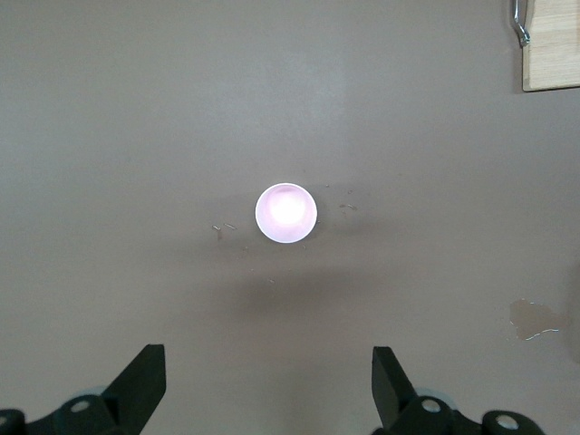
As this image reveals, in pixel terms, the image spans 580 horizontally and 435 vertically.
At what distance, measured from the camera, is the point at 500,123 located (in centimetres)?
50.0

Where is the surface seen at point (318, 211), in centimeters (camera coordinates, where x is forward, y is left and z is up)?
(52.1, -3.8, 1.5)

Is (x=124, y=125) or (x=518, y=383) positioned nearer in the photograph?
(x=124, y=125)

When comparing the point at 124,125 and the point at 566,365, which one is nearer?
the point at 124,125

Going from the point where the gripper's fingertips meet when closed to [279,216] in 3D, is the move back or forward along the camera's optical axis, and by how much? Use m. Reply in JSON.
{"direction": "forward", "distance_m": 0.334}

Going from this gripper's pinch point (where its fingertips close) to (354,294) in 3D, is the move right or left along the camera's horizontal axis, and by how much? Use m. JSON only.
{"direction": "right", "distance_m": 0.106}

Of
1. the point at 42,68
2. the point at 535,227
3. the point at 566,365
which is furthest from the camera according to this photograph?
the point at 566,365

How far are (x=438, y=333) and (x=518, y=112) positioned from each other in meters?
0.351

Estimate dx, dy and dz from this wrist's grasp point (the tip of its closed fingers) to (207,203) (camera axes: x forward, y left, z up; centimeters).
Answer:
(35.2, 11.4, 8.9)

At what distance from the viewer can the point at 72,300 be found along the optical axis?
54.0 cm

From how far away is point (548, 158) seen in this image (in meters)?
0.510

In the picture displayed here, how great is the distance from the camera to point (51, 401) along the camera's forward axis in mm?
570

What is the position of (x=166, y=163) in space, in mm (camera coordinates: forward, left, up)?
(504, 182, 83)

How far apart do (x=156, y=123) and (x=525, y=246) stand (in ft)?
1.896

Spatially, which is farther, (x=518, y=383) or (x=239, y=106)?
(x=518, y=383)

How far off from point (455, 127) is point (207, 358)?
515 millimetres

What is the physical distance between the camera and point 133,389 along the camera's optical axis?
0.392 ft

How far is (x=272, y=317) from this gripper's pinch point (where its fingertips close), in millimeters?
396

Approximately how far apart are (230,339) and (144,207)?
0.242 meters

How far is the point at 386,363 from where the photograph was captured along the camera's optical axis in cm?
13.1

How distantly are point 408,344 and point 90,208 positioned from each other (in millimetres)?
533

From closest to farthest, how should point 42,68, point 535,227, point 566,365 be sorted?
point 42,68 → point 535,227 → point 566,365

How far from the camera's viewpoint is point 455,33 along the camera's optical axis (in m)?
0.478

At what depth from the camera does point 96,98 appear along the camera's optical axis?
1.599ft

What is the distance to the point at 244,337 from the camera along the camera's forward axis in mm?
555

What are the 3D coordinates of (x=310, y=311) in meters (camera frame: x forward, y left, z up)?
(0.549, -0.027, -0.140)

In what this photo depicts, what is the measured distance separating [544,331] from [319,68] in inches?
21.26
